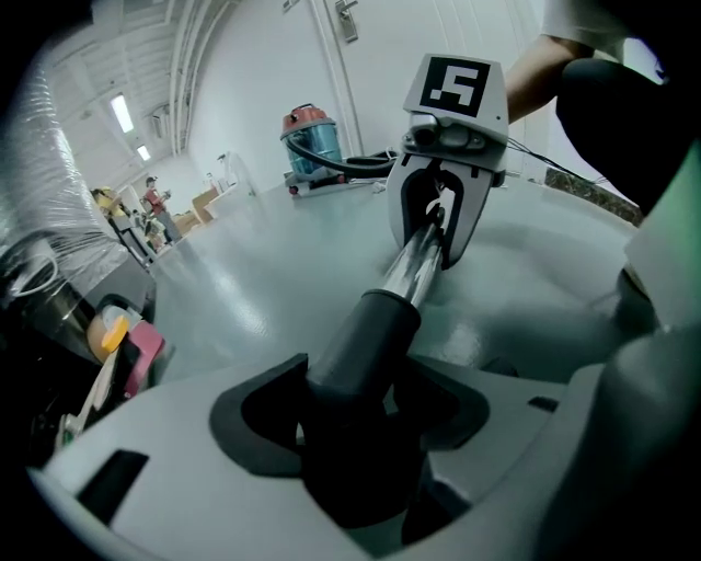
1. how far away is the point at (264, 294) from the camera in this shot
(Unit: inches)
10 in
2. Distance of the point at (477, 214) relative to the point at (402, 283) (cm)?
9 cm
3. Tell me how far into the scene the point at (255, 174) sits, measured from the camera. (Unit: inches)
74 in
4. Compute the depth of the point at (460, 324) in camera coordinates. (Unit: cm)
15 cm
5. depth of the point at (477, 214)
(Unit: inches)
5 in
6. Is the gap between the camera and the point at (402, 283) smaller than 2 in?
no
